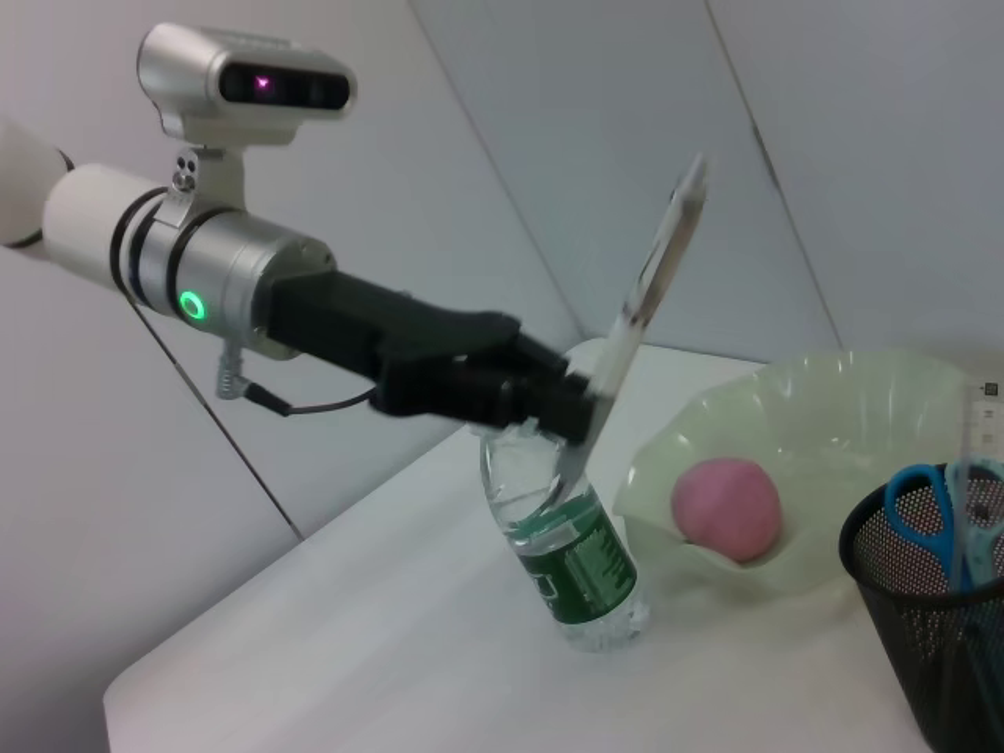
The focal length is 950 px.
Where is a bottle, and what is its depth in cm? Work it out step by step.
Pixel: (573, 556)
Endpoints: (518, 556), (601, 508)
Size in pixels = sqrt((601 - 518)^2 + (556 - 508)^2) = 96 px
Real size ≈ 5.6 cm
Depth = focal length * real size / size in pixels = 950 * 5.6 / 96 = 55.4 cm
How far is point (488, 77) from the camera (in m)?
0.89
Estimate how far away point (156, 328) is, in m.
0.86
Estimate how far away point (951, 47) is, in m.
0.49
